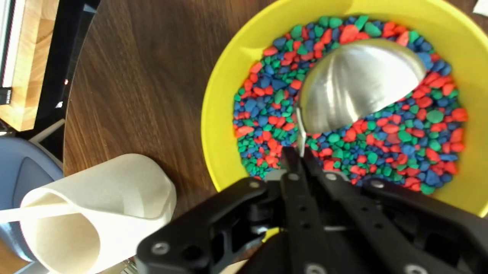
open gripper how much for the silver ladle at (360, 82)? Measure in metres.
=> 0.03 metres
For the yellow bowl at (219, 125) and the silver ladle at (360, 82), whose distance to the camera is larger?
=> the yellow bowl
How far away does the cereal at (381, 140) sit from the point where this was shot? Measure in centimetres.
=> 19 centimetres
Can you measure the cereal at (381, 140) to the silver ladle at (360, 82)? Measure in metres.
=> 0.08 metres
